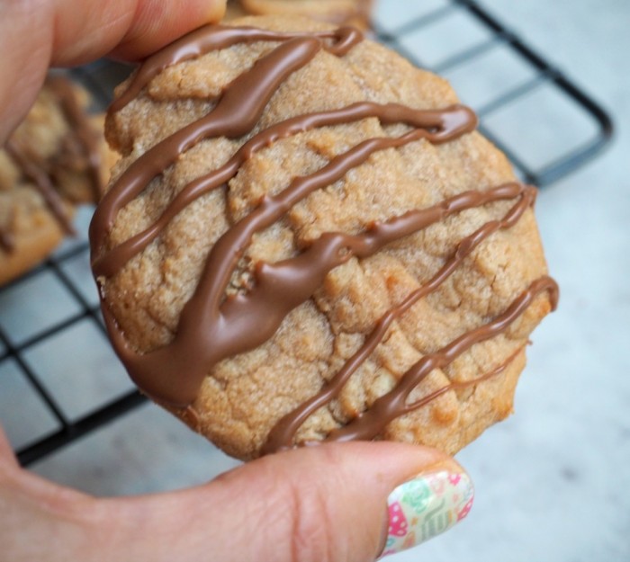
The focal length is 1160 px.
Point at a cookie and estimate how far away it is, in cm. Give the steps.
Location: (313, 243)
Opposite edges: (119, 92), (511, 397)
Size in the image = sqrt((511 - 119)^2 + (397 - 92)^2) = 497 px
Real size ≈ 7.0 cm
Distance = focal length * real size / size in the image = 1160 * 7.0 / 497 = 16.3 cm
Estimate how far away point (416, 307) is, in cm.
16.4
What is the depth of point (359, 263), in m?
0.162
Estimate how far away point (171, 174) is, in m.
0.163
